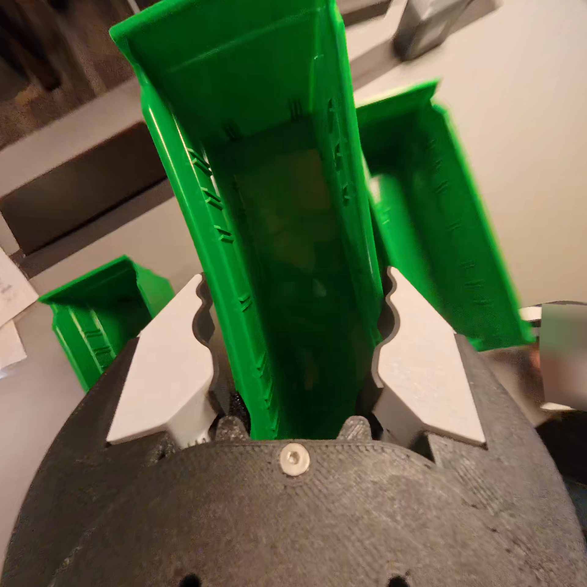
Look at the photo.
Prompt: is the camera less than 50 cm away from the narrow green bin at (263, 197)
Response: Yes

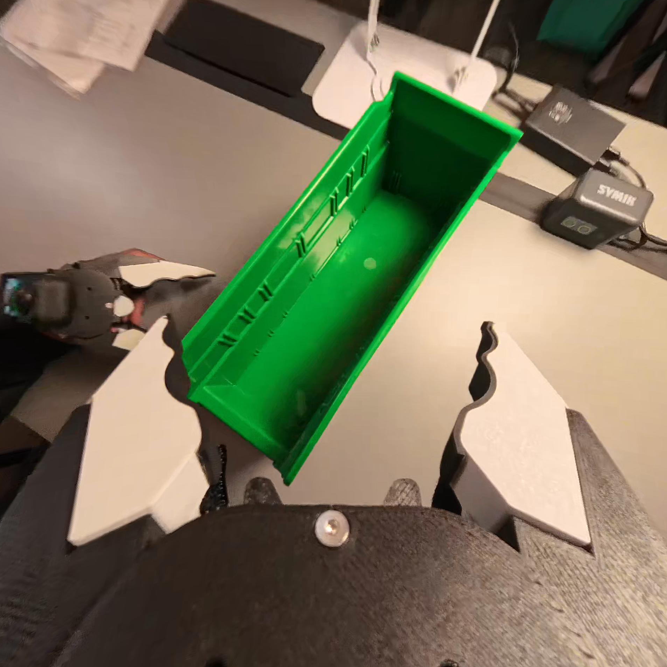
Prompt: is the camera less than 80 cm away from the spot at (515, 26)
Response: No

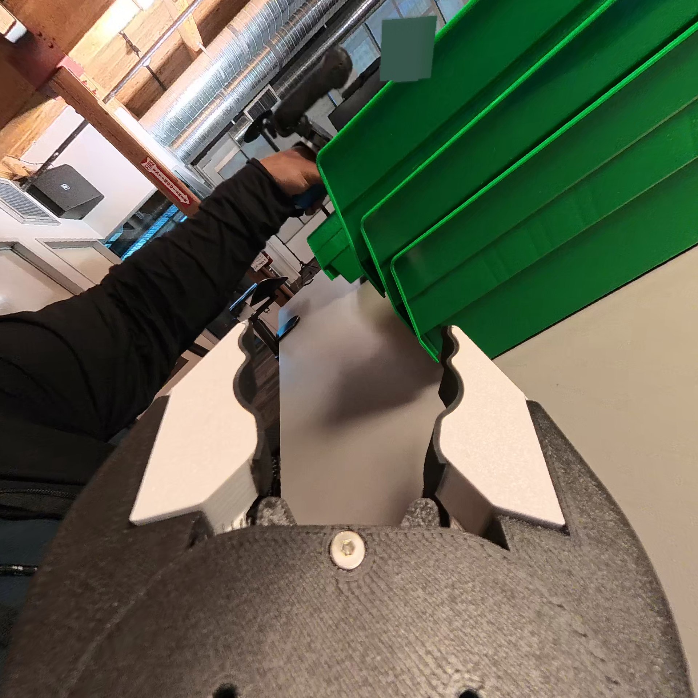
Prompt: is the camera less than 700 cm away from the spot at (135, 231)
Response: Yes

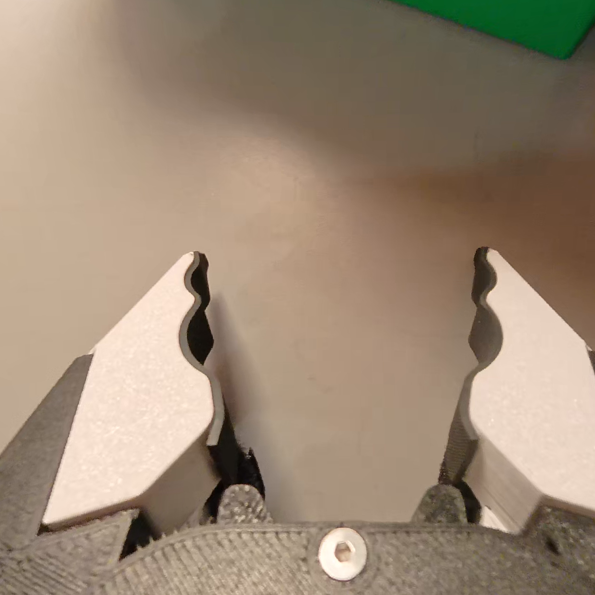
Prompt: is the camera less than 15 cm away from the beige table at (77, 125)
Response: No

